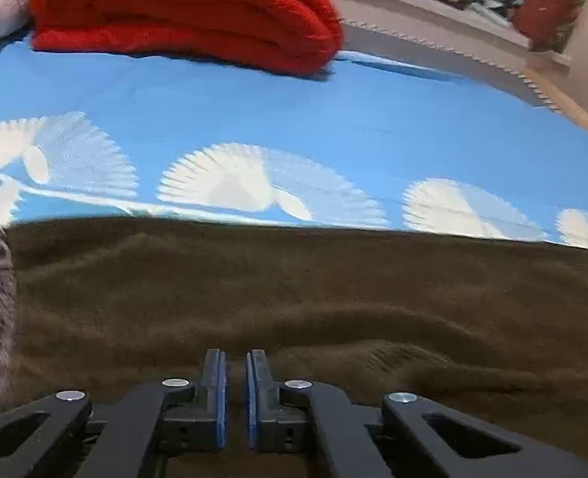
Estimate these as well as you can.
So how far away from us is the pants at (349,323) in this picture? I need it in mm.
425
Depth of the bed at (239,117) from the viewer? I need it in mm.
701
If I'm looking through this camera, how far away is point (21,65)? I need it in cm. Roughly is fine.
68
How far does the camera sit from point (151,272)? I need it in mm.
409
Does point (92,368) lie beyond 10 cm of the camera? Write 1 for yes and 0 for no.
1
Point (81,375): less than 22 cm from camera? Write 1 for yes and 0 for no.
0
